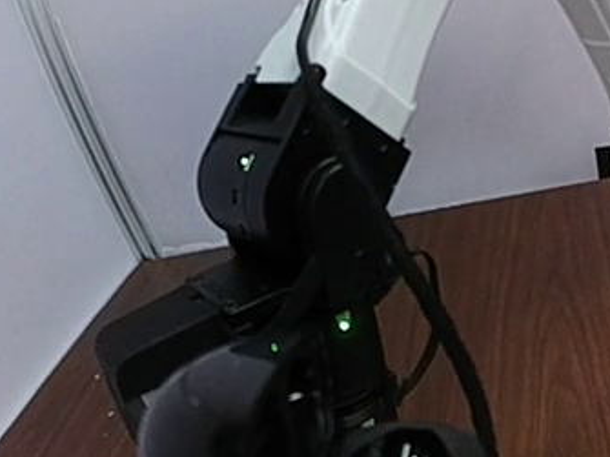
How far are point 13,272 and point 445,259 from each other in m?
0.551

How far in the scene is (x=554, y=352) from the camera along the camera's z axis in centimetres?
46.5

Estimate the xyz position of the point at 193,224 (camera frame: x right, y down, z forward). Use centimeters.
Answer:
(-17.8, -0.6, 97.3)

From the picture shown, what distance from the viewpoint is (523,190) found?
30.26 inches

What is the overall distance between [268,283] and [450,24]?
550 millimetres

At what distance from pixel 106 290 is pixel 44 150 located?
0.752 feet

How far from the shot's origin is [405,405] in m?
0.480

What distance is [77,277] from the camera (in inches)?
33.79

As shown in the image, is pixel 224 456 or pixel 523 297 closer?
pixel 224 456

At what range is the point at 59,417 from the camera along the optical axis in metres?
0.644

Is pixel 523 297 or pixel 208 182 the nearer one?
pixel 208 182

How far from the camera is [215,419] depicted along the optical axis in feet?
0.243

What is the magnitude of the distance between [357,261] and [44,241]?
695 millimetres

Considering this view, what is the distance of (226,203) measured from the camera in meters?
0.252

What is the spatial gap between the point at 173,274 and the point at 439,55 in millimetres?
486

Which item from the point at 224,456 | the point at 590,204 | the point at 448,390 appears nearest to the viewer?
the point at 224,456

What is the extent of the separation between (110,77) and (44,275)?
0.306 m

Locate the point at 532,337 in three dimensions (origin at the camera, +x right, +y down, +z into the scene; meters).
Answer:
(0.192, 0.095, 0.491)

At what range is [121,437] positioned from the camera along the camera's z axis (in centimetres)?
57.2

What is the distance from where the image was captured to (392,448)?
8.3 cm

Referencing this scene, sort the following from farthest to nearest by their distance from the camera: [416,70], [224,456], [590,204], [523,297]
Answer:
1. [590,204]
2. [523,297]
3. [416,70]
4. [224,456]

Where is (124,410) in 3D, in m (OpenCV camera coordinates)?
(-0.070, 0.069, 0.222)

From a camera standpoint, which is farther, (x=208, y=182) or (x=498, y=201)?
(x=498, y=201)
